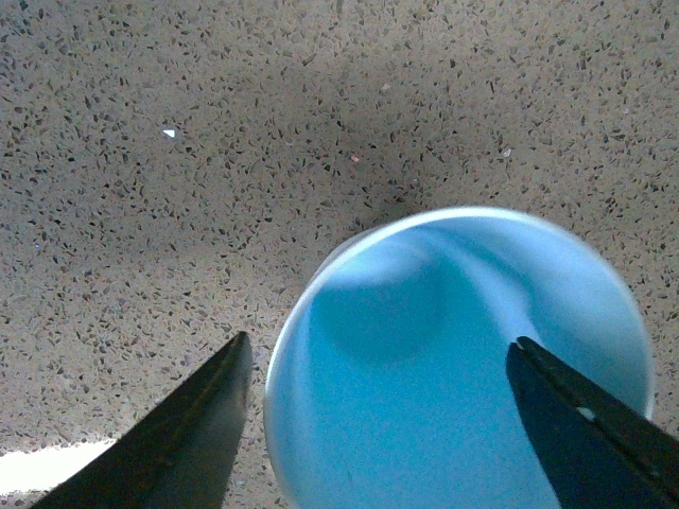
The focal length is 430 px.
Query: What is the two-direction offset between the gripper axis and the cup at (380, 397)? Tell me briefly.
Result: Move 0.2 inches to the right and 1.8 inches down.
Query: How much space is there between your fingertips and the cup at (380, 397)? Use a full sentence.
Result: From the end effector fingertips to the cup at (380, 397) it is 2.1 inches.
